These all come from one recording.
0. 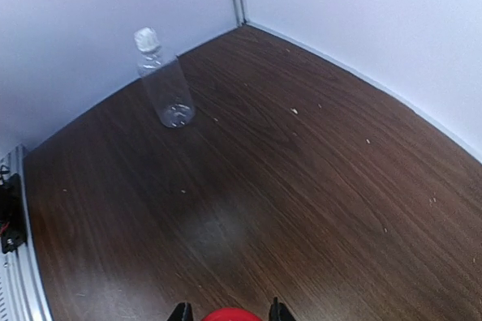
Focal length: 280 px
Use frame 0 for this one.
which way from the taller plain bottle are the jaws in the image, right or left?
right
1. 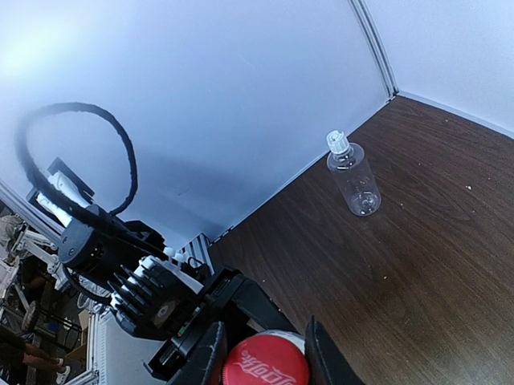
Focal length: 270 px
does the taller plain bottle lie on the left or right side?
right
